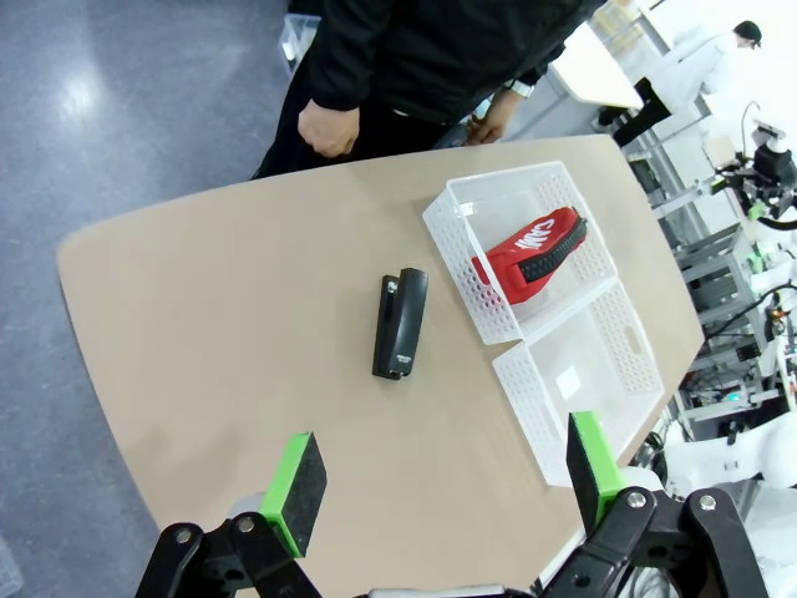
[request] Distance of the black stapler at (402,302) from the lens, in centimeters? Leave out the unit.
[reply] 46.8
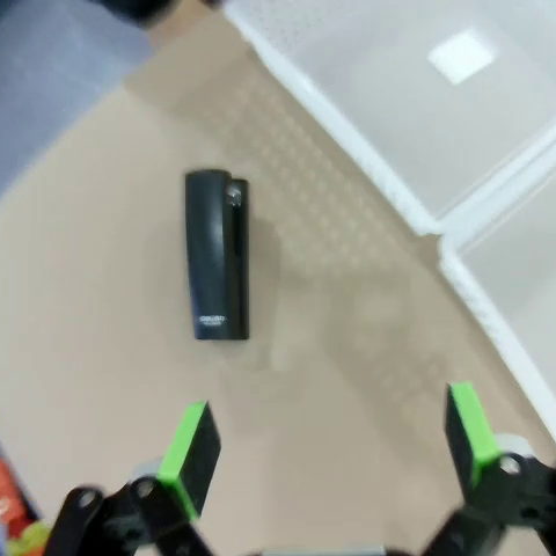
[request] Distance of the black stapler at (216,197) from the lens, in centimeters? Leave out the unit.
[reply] 26.0
